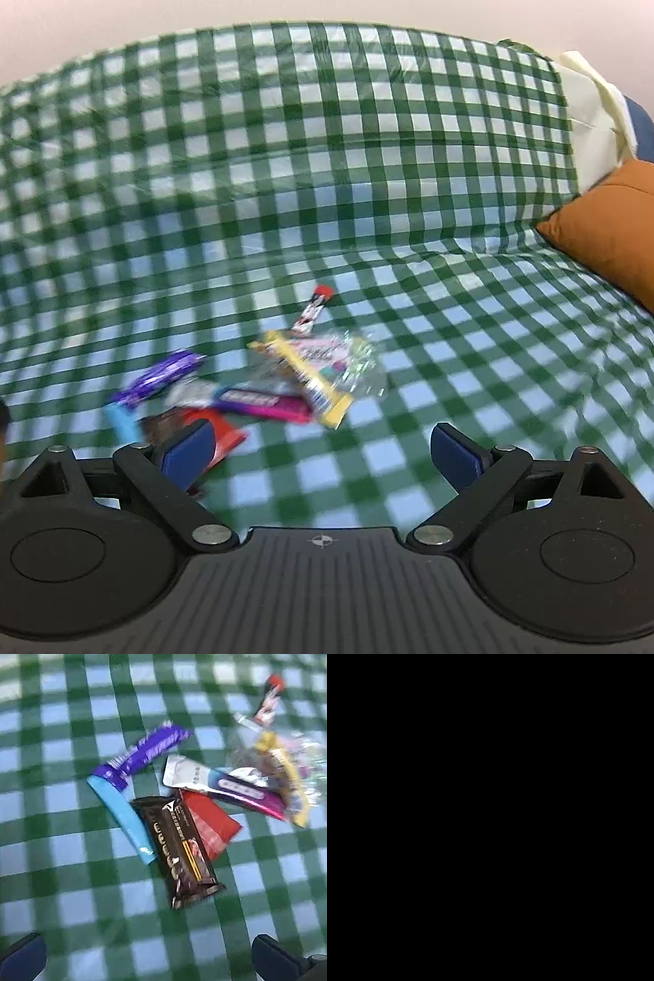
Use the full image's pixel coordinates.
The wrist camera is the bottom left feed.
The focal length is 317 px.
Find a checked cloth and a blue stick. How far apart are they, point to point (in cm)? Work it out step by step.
Checked cloth: at (32, 703), depth ≈ 34.0 cm
Blue stick: at (125, 818), depth ≈ 31.4 cm
Offset across the image ≈ 19.6 cm
Depth offset = 34.0 - 31.4 = 2.6 cm
Total distance = √(offset across the image² + depth offset²) = √(19.6² + 2.6²) = 19.8 cm
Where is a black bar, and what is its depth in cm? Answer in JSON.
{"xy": [181, 853], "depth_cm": 30.6}
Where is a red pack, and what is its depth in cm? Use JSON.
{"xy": [213, 825], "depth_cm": 32.8}
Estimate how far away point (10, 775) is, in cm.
31.4
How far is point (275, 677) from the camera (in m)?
0.398
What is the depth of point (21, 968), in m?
0.107
